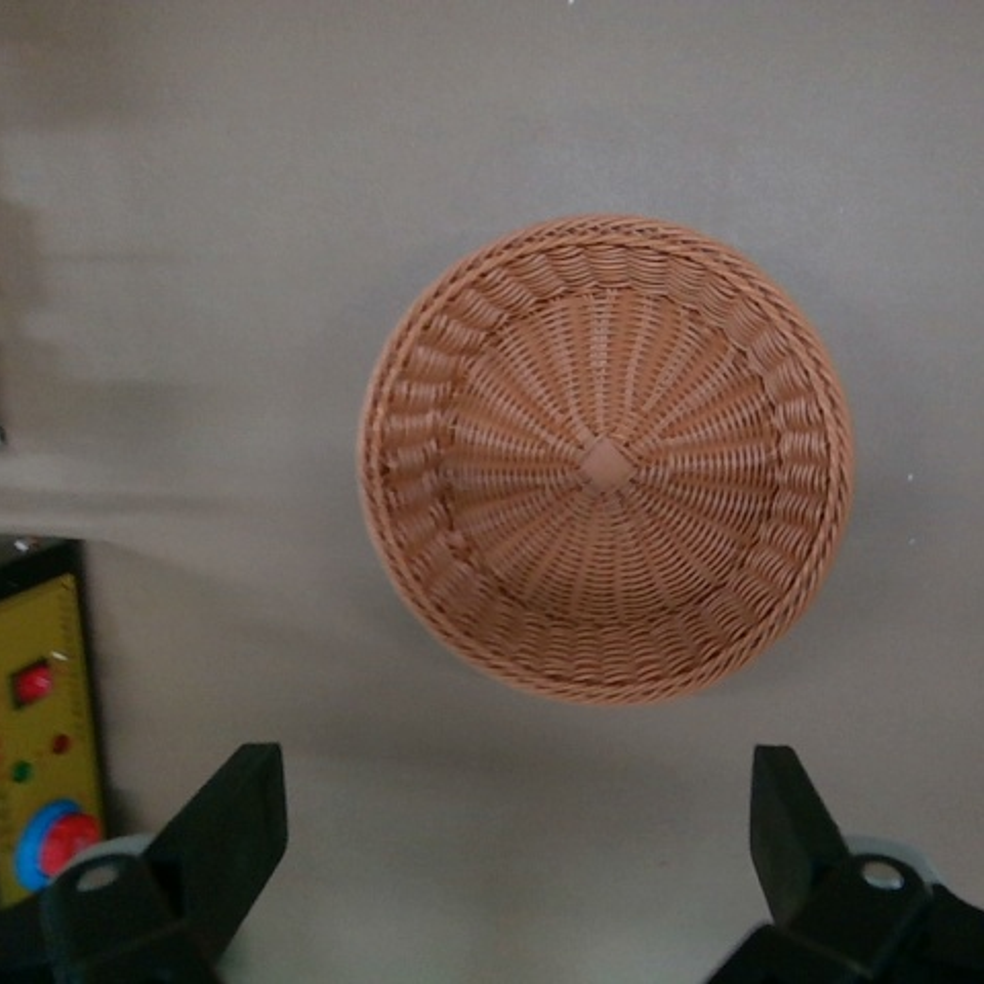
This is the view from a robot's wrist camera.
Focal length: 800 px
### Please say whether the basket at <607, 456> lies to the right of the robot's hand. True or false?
true

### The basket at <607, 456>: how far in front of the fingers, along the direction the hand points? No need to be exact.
353 millimetres

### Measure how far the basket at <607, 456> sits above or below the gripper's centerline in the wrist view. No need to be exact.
up by 24 millimetres

